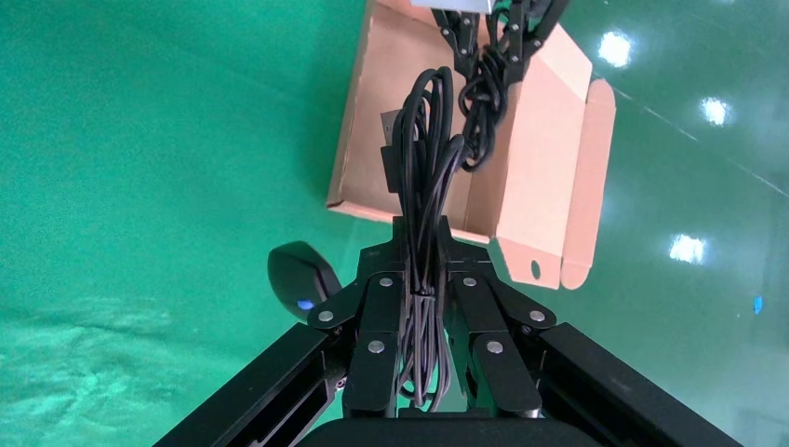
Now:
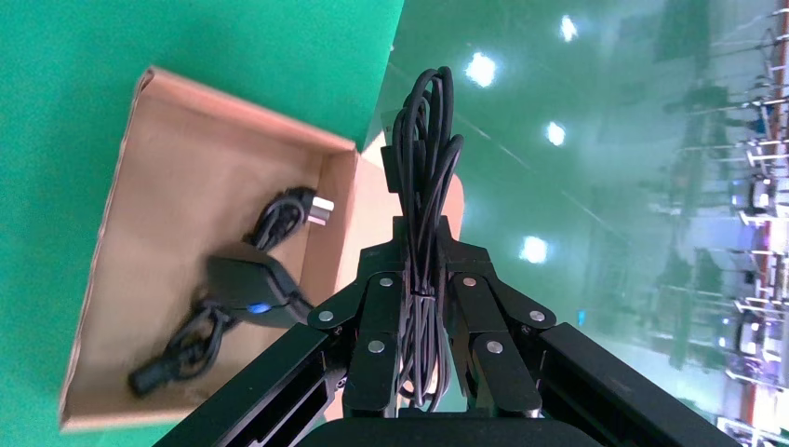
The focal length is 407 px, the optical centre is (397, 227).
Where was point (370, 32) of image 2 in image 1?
out of view
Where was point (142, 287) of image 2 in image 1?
[372, 142]
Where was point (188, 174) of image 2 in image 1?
[399, 65]
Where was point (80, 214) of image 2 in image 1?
[338, 88]
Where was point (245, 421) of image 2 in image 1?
on the gripper
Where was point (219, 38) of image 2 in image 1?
out of view
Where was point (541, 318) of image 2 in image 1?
on the gripper
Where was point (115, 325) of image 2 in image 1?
[357, 166]
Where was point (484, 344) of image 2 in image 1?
on the gripper
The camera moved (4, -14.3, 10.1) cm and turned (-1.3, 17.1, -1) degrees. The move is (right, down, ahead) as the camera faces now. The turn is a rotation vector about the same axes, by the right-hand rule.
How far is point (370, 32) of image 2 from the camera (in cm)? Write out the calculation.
Same point in image 1: out of view, so can't triangulate
Estimated depth: about 42.4 cm
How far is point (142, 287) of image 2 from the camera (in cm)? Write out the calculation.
Same point in image 1: (372, 142)
Lens distortion: small
With the camera's turn undone = (372, 142) rotated by (1.3, -17.1, 1) degrees = (245, 125)
Shift in y = 125 - 287 = -162 px
Pixels from centre = 125 - 227 = -102 px
Depth = (focal length * move down - pixels from centre * move ahead) / shift = (407 * (-14.3) - (-102) * 10.1) / (-162) = (-5820.1 - (-1030.2)) / (-162) = -4789.9 / (-162) = 29.6 cm
